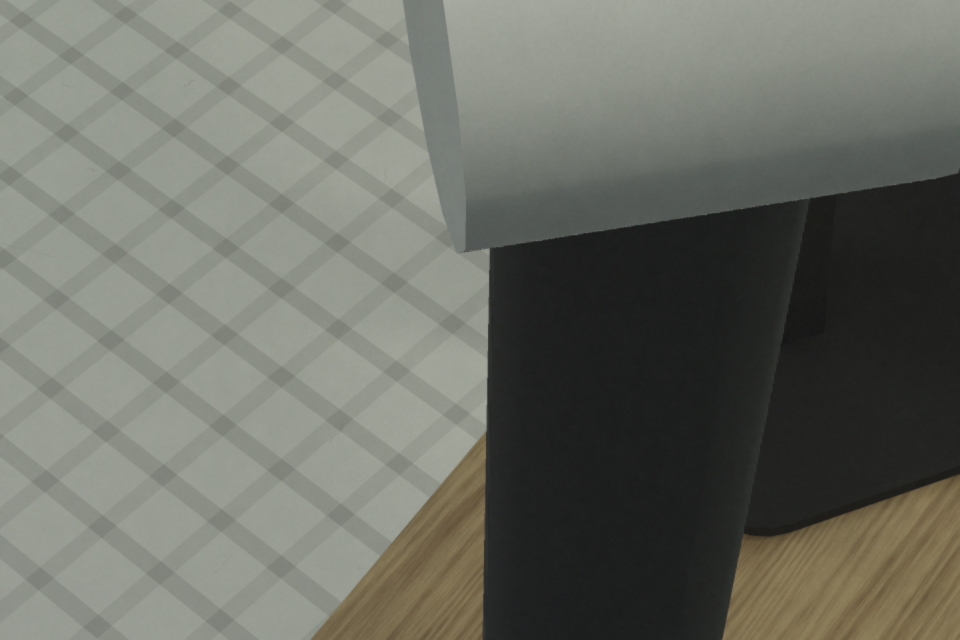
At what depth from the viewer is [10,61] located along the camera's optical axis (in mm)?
1434

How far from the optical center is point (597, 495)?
632 millimetres

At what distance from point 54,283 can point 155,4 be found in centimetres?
17.2

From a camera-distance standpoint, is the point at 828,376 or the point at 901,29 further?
the point at 828,376

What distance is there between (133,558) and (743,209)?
75.6 centimetres

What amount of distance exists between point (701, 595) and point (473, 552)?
563 millimetres

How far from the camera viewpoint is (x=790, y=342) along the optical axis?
1.303 metres

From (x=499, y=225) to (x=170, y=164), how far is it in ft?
2.955

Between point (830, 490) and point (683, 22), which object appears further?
point (830, 490)

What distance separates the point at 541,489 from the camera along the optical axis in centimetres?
64.2

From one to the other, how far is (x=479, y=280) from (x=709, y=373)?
0.758 meters

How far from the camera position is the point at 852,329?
1.307 meters

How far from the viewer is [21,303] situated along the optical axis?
134.3 cm

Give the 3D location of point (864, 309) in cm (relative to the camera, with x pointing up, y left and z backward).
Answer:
(0.4, -16.2, -131.4)

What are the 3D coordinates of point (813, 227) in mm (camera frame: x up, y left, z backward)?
(37, -134, -1250)

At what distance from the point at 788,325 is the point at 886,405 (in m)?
0.052

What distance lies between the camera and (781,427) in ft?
4.187

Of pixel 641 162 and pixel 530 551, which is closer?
pixel 641 162

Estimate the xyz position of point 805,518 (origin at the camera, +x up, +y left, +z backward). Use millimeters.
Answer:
(-79, -130, -1249)

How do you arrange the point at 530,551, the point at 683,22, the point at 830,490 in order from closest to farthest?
the point at 683,22 → the point at 530,551 → the point at 830,490

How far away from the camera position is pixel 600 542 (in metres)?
0.652

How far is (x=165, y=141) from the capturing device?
1.400 m

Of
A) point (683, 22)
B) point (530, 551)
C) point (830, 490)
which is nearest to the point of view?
point (683, 22)
